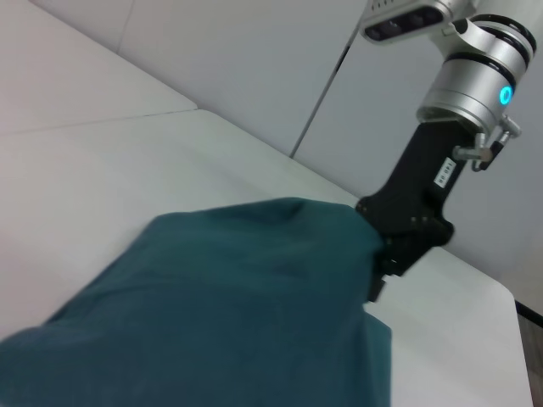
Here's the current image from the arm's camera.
shallower of the surface at 104,41 and the shirt at 213,315	The shirt at 213,315.
greater camera distance (the surface at 538,365, the surface at 219,142)	The surface at 538,365.
more remote of the surface at 174,116 and the surface at 189,244	The surface at 174,116.
